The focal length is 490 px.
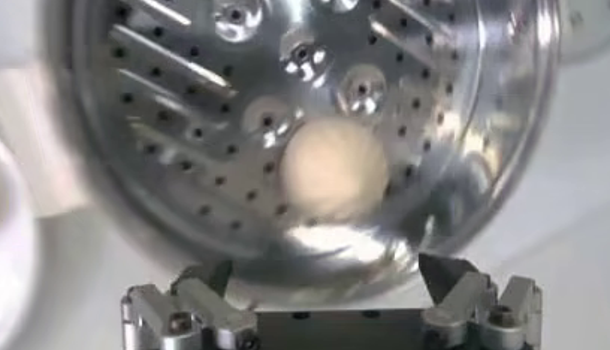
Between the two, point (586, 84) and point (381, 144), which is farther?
point (586, 84)

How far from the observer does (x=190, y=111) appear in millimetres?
328

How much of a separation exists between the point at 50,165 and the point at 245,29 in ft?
0.480

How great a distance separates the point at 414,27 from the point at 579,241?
0.423 metres

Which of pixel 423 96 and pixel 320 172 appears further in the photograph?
pixel 423 96

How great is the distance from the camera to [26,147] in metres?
0.259

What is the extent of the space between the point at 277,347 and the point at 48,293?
0.392 metres

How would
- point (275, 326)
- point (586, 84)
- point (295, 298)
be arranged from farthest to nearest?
point (586, 84)
point (295, 298)
point (275, 326)

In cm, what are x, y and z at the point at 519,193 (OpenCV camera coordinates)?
(25.8, 2.2, 58.5)

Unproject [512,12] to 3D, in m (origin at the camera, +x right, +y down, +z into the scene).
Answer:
(0.142, -0.111, 0.331)

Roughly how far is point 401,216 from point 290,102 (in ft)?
0.377

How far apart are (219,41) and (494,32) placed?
196 mm

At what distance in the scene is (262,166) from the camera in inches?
13.60

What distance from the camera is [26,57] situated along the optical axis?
422mm

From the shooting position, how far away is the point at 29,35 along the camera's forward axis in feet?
1.374

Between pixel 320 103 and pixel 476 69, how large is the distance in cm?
12.3

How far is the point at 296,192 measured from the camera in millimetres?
332

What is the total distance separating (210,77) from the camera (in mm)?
327

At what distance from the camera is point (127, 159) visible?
31.9 centimetres

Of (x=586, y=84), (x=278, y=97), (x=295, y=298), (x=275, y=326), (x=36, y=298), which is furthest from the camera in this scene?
(x=586, y=84)

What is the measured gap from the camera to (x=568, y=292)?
61.8 centimetres

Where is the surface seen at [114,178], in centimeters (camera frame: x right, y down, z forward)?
(-10.1, 0.2, 26.2)

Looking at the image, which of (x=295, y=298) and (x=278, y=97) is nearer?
(x=295, y=298)
